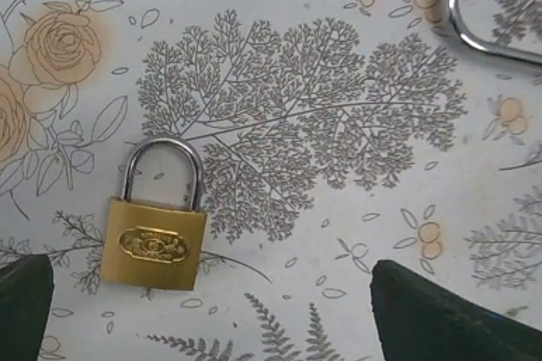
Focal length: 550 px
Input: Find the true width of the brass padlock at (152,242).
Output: Approximately 1.4 inches.
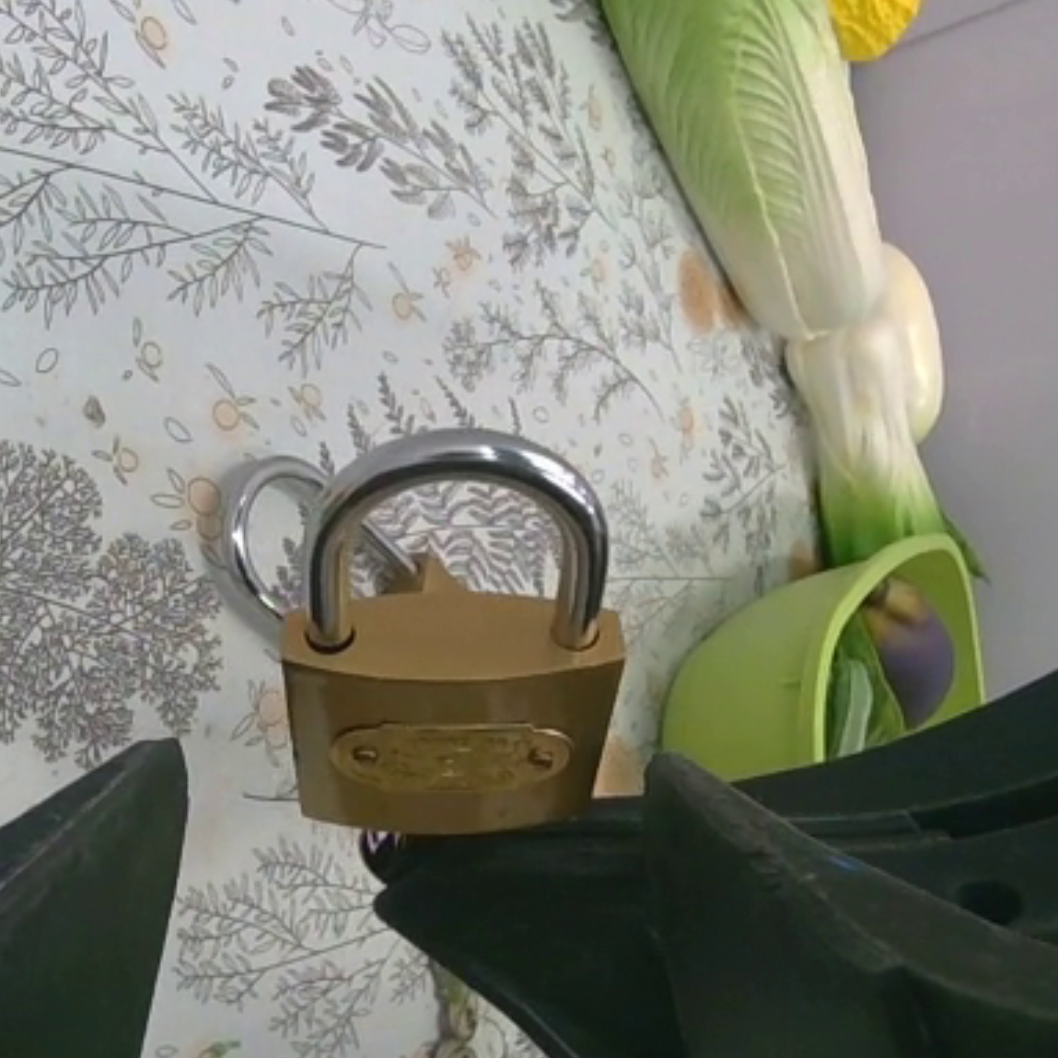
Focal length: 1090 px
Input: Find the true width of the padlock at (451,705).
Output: Approximately 1.7 inches.
